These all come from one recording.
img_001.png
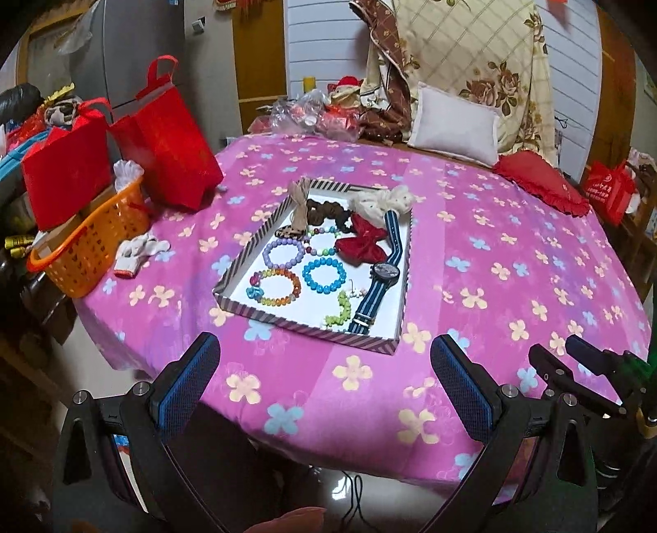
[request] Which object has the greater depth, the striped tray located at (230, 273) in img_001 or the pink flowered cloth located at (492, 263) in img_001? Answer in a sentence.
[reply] Depth comparison of the striped tray located at (230, 273) in img_001 and the pink flowered cloth located at (492, 263) in img_001: the farther is the pink flowered cloth.
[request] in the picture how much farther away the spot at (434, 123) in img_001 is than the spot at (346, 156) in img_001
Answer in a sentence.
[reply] The front-to-back separation from the spot at (346, 156) in img_001 back to the spot at (434, 123) in img_001 is 6.2 in.
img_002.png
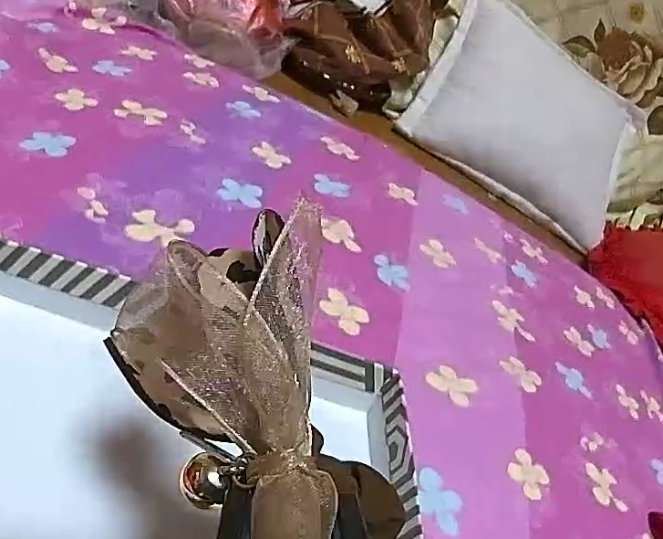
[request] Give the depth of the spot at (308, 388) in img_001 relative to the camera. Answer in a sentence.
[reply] From where the picture was taken, the spot at (308, 388) in img_001 is about 9.5 in away.
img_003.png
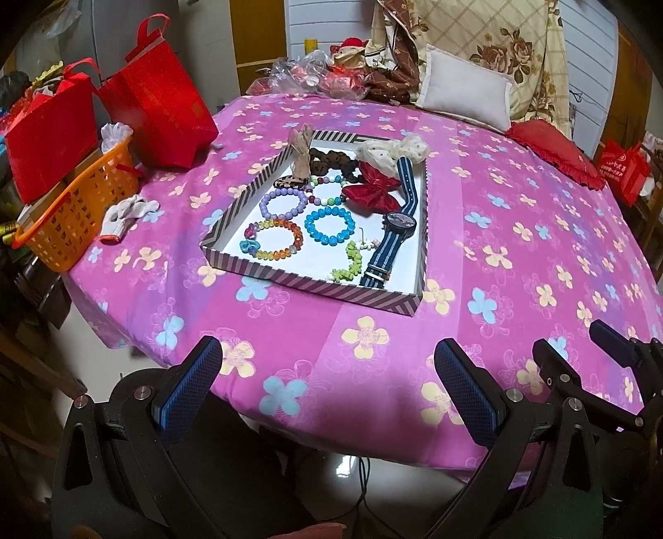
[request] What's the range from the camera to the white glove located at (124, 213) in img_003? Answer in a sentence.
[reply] The z-distance from the camera to the white glove located at (124, 213) in img_003 is 12.4 in.
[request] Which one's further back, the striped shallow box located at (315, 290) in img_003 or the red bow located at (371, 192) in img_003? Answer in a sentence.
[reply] Comparing how far the striped shallow box located at (315, 290) in img_003 and the red bow located at (371, 192) in img_003 are from the camera, the farther is the red bow.
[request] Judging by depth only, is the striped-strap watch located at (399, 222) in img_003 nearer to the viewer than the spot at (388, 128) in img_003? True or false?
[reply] True
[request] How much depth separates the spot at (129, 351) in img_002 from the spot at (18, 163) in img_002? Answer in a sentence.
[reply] How much farther the spot at (18, 163) in img_002 is than the spot at (129, 351) in img_002 from the camera: 8.8 in.
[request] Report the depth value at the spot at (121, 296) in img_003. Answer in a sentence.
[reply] Along the camera's viewing axis, the spot at (121, 296) in img_003 is 9.8 in out.
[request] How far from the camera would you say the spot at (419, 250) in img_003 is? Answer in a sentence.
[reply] In camera coordinates, the spot at (419, 250) in img_003 has a depth of 10.9 in.
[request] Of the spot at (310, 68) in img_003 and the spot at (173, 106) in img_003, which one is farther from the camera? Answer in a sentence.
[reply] Ranking the spot at (173, 106) in img_003 and the spot at (310, 68) in img_003 by depth, the farther comes out as the spot at (310, 68) in img_003.
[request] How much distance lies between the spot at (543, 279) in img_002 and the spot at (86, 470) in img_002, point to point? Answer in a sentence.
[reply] The spot at (543, 279) in img_002 and the spot at (86, 470) in img_002 are 21.5 in apart.
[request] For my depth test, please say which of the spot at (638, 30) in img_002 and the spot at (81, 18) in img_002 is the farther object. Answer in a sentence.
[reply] Of the two, the spot at (638, 30) in img_002 and the spot at (81, 18) in img_002, the farther is the spot at (638, 30) in img_002.
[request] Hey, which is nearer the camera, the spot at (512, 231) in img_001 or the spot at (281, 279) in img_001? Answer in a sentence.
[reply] For the spot at (512, 231) in img_001 versus the spot at (281, 279) in img_001, closer to the camera is the spot at (281, 279) in img_001.
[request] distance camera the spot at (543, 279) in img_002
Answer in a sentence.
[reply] The spot at (543, 279) in img_002 sits 24.5 in from the camera.
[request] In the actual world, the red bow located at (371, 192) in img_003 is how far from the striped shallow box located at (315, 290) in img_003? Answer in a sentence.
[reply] The red bow located at (371, 192) in img_003 and the striped shallow box located at (315, 290) in img_003 sit about 6.2 in from each other.
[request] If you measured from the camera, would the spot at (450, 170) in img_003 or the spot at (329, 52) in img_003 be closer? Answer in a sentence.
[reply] Of the spot at (450, 170) in img_003 and the spot at (329, 52) in img_003, the camera is closer to the spot at (450, 170) in img_003.
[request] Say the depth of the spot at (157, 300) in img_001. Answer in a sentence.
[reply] The spot at (157, 300) in img_001 is at a depth of 12.7 in.
